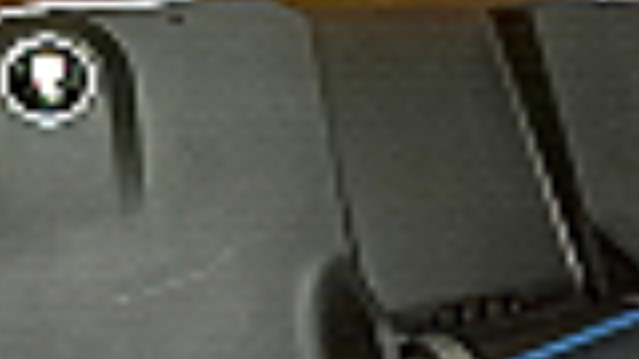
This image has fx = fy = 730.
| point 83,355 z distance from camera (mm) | 423 |
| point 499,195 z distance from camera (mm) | 550 |
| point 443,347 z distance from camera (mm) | 402 |
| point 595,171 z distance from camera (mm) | 543 |
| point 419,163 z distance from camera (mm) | 539 |
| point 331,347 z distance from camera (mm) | 445 |
